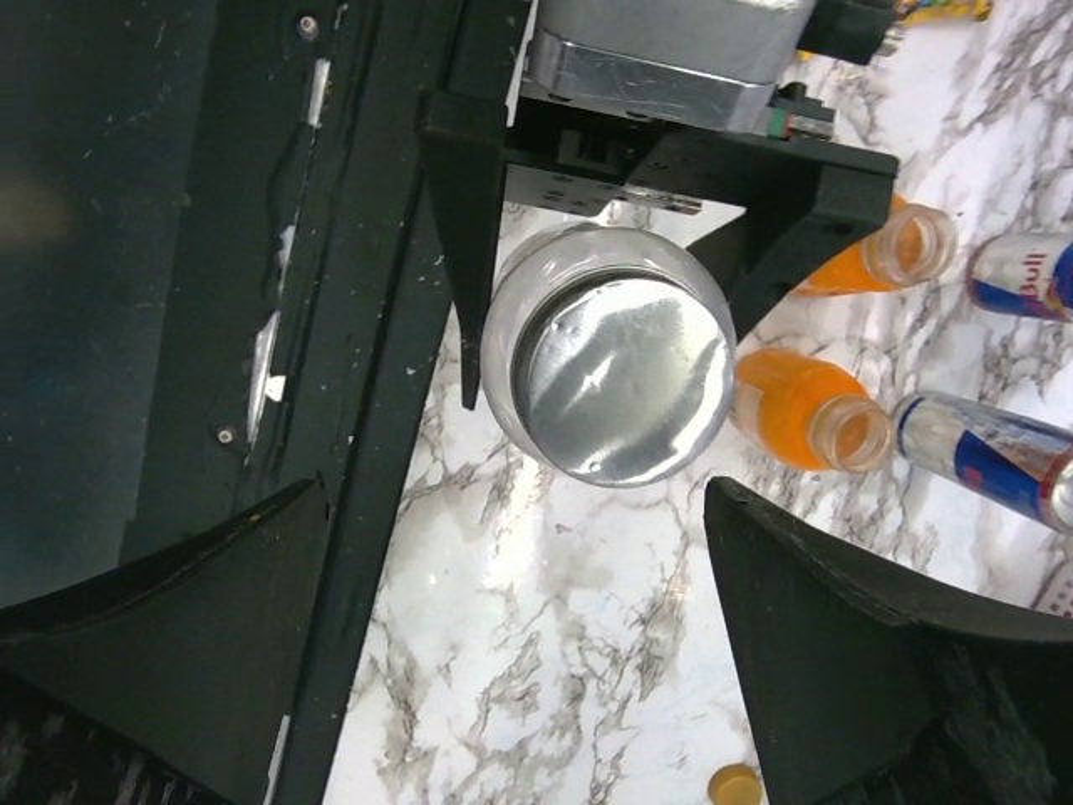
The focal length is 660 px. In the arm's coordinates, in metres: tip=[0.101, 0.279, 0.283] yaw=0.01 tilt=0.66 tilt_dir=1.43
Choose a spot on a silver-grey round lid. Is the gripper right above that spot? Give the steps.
Silver-grey round lid: at (624, 368)
Spot straight below the gripper: (479, 345)
Offset right in the image ≈ 0.028 m
Offset up in the image ≈ 0.026 m (measured in the arm's xy plane; from this camera angle, the point appears below the landing spot)
Image right, in the arm's axes = (cos(yaw), sin(yaw)) = (cos(0.01), sin(0.01)) = (1.000, 0.010)
Image up, in the arm's axes = (-sin(yaw), cos(yaw)) = (-0.010, 1.000)
Move = offset right × image right + offset up × image up = 0.028 × (1.000, 0.010) + 0.026 × (-0.010, 1.000) = (0.028, 0.026) m
New position = tip + move = (0.101, 0.279) + (0.028, 0.026) = (0.129, 0.305) m
Distance to move = √(0.028² + 0.026²) = 0.038 m
Lined up (within 0.02 m)? 0.038 ≥ 0.02, so no
